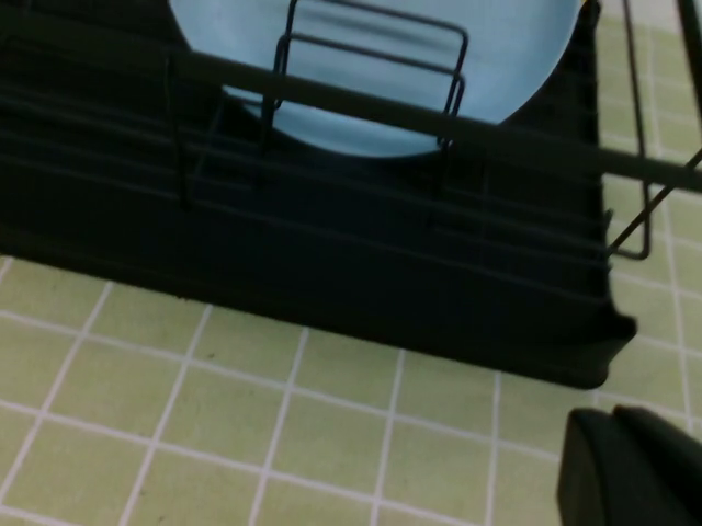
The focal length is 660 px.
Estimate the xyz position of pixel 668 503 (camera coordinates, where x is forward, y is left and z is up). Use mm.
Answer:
(86, -41, -29)

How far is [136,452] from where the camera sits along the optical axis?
26.5 centimetres

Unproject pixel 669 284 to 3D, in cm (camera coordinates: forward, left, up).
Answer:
(36.1, -17.3, -0.4)

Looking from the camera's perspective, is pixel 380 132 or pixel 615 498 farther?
pixel 380 132

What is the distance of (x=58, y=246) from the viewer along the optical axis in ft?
0.959

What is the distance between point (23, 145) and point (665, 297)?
0.333m

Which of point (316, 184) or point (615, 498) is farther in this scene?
point (316, 184)

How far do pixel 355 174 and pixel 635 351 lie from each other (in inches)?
6.56

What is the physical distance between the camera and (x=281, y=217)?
0.326 metres

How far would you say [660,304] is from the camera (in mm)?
353

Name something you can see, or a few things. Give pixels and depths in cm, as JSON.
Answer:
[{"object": "blue plate", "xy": [373, 65], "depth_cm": 34.2}, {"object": "rack", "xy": [330, 241], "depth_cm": 32.4}]

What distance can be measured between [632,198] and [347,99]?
0.230 metres

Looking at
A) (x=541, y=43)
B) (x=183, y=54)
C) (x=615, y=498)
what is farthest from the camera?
(x=541, y=43)

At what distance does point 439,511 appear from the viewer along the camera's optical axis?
10.84 inches

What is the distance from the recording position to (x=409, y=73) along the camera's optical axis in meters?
0.342

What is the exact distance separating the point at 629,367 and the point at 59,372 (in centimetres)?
26.2

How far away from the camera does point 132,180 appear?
322 mm

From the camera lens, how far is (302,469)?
0.897ft
